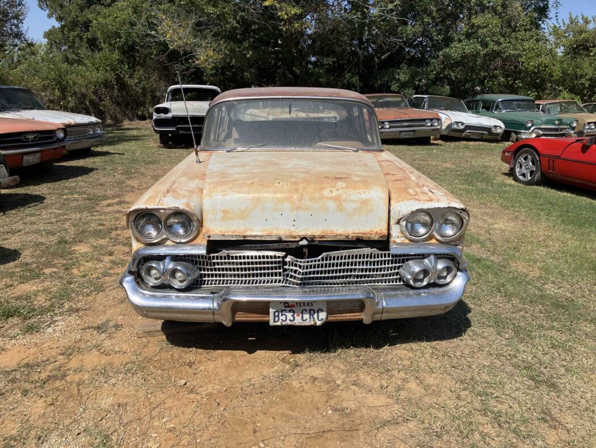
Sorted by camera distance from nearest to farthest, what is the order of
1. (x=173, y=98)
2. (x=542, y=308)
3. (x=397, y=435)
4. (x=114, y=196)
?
1. (x=397, y=435)
2. (x=542, y=308)
3. (x=114, y=196)
4. (x=173, y=98)

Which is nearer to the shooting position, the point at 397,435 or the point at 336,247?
the point at 397,435

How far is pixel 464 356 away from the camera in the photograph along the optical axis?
2.94 m

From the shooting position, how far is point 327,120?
3.90 m

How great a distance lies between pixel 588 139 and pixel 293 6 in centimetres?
1099

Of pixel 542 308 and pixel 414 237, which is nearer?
pixel 414 237

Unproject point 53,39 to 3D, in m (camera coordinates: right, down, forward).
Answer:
(-16.57, -12.49, 29.67)

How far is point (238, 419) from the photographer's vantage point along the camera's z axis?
7.75 feet

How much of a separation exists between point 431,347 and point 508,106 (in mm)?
12914

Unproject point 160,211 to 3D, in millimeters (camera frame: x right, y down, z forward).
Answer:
(-820, -73, 2617)

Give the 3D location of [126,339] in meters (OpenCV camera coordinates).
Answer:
(-1.21, 0.81, 3.09)

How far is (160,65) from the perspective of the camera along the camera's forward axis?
783 inches

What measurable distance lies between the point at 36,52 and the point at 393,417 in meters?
37.4

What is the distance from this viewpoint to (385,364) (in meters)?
2.85

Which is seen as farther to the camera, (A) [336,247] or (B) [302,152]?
(B) [302,152]

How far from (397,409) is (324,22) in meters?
15.9

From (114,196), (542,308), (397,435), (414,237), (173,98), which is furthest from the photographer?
(173,98)

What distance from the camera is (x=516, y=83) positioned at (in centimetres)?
1916

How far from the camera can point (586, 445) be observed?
2.22m

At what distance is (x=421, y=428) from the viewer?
7.61 feet

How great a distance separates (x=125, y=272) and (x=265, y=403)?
1189 mm

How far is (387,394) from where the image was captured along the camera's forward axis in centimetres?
256

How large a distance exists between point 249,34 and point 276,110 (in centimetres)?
1452
